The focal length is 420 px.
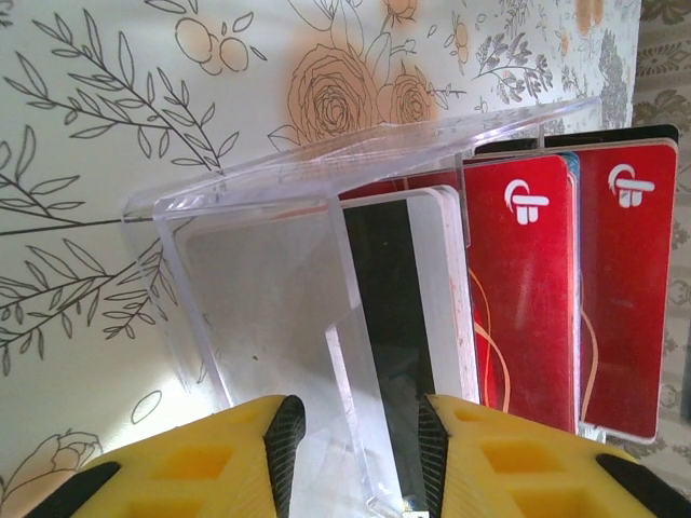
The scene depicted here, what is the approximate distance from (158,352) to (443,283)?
67 mm

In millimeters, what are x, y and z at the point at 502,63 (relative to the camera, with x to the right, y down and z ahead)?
(79, -101, 215)

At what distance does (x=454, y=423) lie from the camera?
0.244 feet

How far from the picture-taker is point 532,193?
0.302 feet

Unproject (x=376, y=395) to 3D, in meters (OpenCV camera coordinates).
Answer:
(0.006, 0.031, 0.096)

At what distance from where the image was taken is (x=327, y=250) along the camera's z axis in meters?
0.080

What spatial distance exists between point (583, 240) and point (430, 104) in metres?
0.089

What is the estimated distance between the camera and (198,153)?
0.100 meters

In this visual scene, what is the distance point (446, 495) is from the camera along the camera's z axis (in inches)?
2.81

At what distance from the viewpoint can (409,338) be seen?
3.58 inches

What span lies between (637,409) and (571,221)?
0.208 feet

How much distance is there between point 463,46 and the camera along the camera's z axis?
185 millimetres

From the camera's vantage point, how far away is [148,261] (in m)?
0.093

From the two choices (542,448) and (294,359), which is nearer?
(542,448)

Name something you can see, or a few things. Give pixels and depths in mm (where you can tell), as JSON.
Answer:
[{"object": "clear plastic case", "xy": [259, 281]}, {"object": "credit cards", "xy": [540, 301], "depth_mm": 102}]

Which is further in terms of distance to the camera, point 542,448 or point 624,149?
point 624,149

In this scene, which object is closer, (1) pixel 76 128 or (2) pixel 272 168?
(1) pixel 76 128
